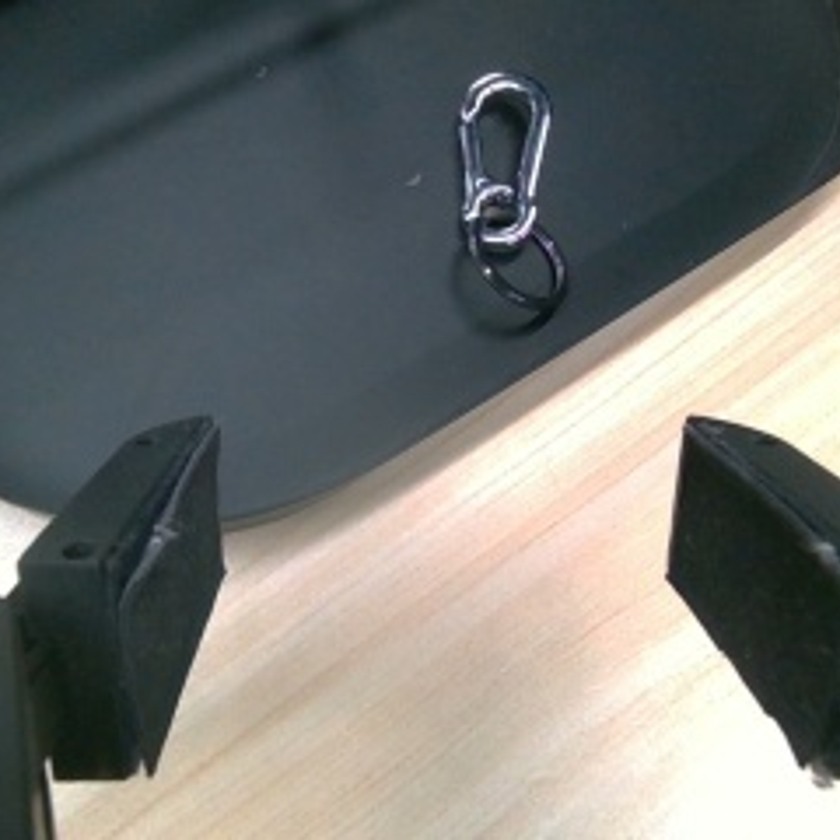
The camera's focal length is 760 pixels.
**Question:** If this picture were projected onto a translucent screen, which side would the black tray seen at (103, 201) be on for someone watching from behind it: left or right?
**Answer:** right

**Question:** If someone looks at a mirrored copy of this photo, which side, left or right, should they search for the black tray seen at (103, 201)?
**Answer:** right

